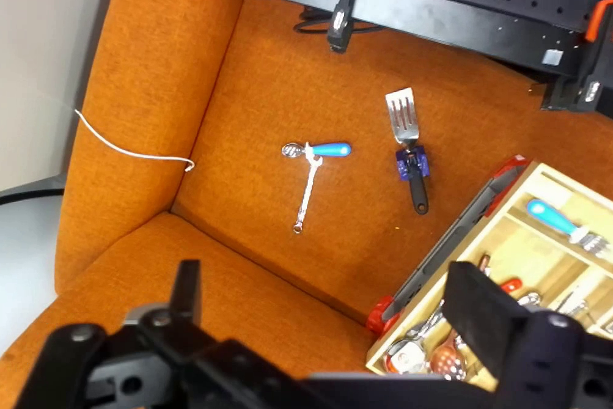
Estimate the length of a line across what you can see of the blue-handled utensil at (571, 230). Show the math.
Real size ≈ 13.2 cm
Edges: (527, 204), (604, 250)
Size in the image = √((604 − 527)² + (250 − 204)²) = 90 px
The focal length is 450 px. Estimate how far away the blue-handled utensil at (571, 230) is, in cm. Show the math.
Depth = focal length × real size / size in the image = 450 × 13.2 / 90 = 66.0 cm
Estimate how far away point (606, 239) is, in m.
0.672
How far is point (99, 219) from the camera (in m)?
0.960
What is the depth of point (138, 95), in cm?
83.2
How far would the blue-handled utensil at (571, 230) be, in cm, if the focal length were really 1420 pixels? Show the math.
Depth = focal length × real size / size in the image = 1420 × 13.2 / 90 = 208.3 cm
